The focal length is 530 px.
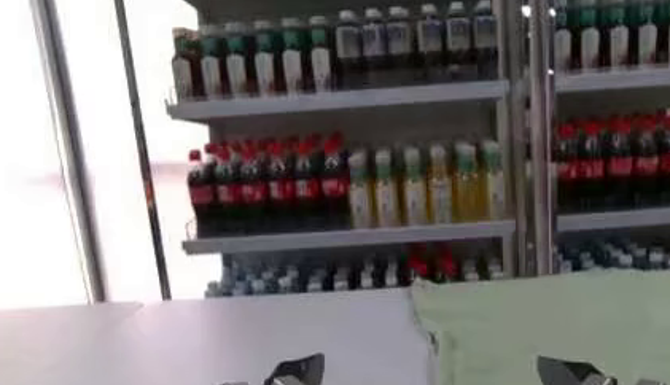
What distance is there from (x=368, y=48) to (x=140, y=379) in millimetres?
1061

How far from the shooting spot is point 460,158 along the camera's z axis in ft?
4.46

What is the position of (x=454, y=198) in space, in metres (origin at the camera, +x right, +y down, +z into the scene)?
(0.322, 0.015, 1.387)

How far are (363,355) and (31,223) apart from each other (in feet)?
7.00

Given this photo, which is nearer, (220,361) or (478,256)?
(220,361)

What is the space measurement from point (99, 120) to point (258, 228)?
1.05 m

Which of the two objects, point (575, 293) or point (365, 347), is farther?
point (575, 293)

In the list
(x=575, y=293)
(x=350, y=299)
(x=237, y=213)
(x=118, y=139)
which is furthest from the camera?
(x=118, y=139)

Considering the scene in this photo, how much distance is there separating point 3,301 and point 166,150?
1.01 m

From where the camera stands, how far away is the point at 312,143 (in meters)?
1.46

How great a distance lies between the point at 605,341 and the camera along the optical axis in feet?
1.52

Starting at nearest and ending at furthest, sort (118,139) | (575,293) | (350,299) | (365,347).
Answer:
(365,347), (575,293), (350,299), (118,139)

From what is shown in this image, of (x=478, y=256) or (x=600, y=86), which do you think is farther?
(x=478, y=256)

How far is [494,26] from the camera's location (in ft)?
4.36

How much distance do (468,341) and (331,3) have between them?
1.35 m

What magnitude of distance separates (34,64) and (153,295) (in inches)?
38.24

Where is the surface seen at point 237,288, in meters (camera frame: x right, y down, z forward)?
(-0.263, 0.266, 1.472)

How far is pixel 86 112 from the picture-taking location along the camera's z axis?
2.15m

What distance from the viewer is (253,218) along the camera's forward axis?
4.773 ft

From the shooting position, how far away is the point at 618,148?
129.7 cm

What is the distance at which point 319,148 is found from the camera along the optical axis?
4.749ft

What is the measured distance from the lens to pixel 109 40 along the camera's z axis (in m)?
2.09

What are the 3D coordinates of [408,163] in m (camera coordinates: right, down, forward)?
(0.195, -0.076, 1.377)
